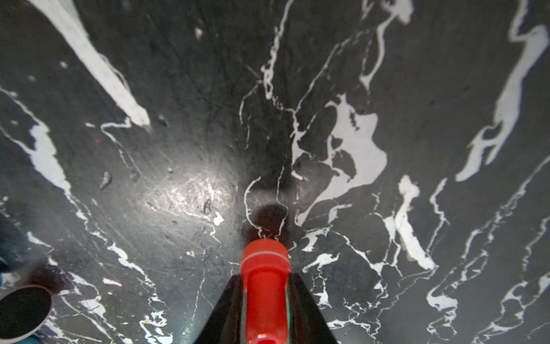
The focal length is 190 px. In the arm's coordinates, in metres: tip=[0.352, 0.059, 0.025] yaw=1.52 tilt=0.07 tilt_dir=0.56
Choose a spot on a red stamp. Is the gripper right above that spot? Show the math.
Red stamp: at (265, 259)
Where the gripper would land: (268, 284)
Error right in the picture ≈ -0.002 m
Error up in the picture ≈ 0.015 m
Picture right, in the arm's axes = (cos(yaw), sin(yaw)) = (cos(1.52), sin(1.52)) = (0.051, 0.999)
Picture up, in the arm's axes = (-sin(yaw), cos(yaw)) = (-0.999, 0.051)
Move = error right · picture right + error up · picture up = -0.002 · (0.051, 0.999) + 0.015 · (-0.999, 0.051) = (-0.015, -0.001) m
Goal = tip + move = (0.352, 0.059) + (-0.015, -0.001) = (0.337, 0.058) m
Distance to move = √((-0.015)² + (-0.001)²) = 0.015 m
Lined up (within 0.02 m)? 0.015 < 0.02, so yes
